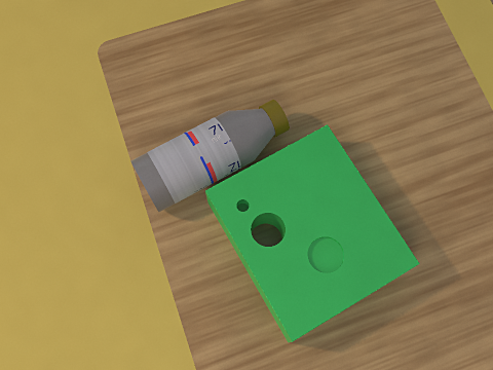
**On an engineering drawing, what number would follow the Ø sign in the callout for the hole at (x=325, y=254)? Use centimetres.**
2.8

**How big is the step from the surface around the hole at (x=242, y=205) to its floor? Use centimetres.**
1.2

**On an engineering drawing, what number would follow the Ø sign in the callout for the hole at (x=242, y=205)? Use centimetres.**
1.0

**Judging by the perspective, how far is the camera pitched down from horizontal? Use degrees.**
73

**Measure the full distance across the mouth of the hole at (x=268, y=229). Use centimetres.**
2.7

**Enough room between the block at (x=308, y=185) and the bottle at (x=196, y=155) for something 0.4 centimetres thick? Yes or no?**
Yes

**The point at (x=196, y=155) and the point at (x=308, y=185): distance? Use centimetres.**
9.3

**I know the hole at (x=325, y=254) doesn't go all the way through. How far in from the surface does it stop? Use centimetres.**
0.4

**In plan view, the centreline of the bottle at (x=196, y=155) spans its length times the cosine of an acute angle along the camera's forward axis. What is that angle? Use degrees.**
58

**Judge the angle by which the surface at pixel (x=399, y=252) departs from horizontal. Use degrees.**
0

